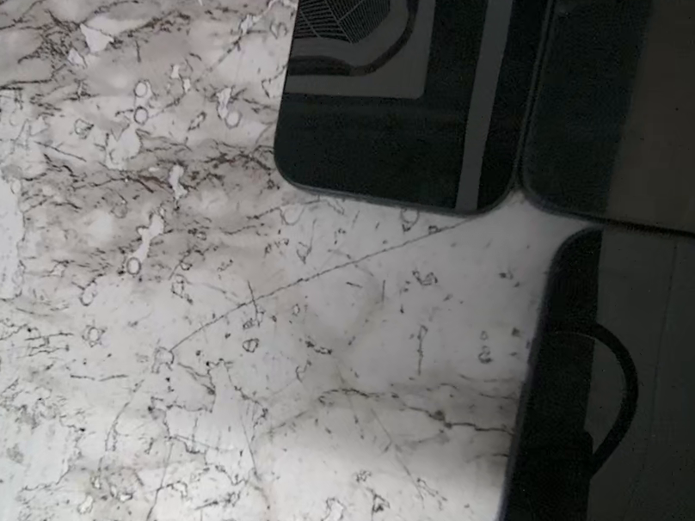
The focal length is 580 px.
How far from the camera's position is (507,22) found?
0.172 m

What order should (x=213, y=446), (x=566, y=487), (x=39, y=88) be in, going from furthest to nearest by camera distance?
(x=39, y=88) > (x=213, y=446) > (x=566, y=487)

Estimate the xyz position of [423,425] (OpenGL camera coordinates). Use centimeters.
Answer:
(2.2, -4.7, -17.0)

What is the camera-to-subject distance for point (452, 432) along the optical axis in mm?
169

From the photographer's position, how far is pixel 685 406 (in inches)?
6.14

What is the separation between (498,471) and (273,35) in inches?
5.61

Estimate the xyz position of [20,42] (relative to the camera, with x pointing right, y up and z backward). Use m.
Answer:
(-0.117, 0.071, -0.205)

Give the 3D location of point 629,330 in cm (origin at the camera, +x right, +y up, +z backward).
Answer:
(7.3, -1.8, -16.0)

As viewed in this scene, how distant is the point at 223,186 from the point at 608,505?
0.142 meters

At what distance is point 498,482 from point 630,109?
0.331 feet

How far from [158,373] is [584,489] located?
0.432ft

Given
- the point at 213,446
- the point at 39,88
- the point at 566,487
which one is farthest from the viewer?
the point at 39,88

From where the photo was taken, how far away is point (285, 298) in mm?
180

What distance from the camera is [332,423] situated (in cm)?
17.4

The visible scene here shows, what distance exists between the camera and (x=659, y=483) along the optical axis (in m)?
0.154

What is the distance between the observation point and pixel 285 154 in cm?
17.8

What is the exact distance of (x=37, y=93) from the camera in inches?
7.93

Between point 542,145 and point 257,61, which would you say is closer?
point 542,145

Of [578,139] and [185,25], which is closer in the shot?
[578,139]

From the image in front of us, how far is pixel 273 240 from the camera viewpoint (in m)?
0.183

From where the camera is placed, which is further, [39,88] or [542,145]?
[39,88]

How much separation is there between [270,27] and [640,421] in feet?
0.501

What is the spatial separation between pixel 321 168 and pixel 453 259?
0.153ft
